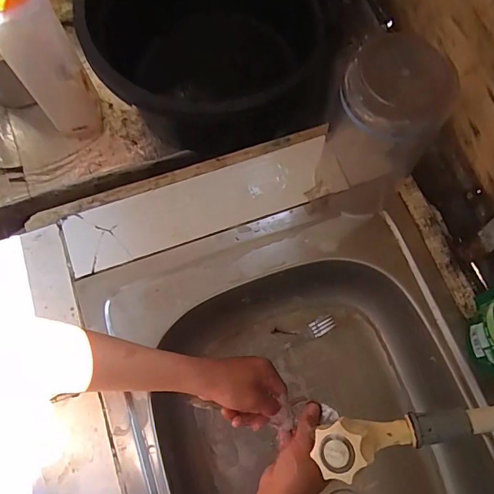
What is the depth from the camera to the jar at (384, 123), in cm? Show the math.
Edge pixels: (430, 43), (332, 203)
True size across the line of sight ≈ 22.6 cm
Size in pixels = √((430 - 332)² + (203 - 43)²) = 188 px
Focal length ≈ 400 px
Distance from the camera = focal length · true size / size in pixels = 400 · 22.6 / 188 = 48.1 cm
